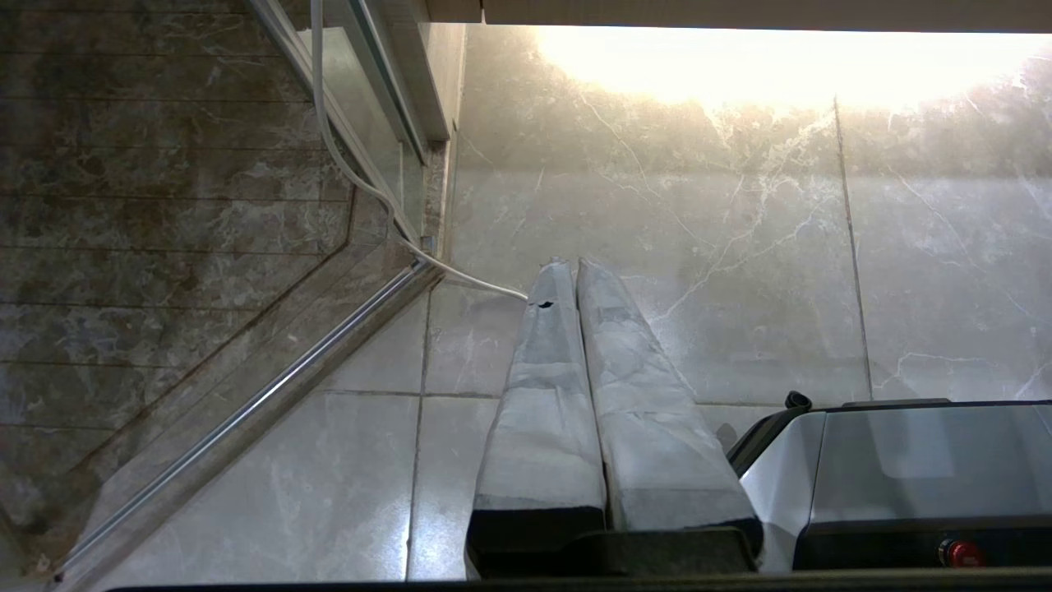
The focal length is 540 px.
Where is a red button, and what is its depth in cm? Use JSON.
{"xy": [950, 552], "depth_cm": 41.7}
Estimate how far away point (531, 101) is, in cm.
76.8
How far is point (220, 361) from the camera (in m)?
0.66
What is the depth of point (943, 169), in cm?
74.2
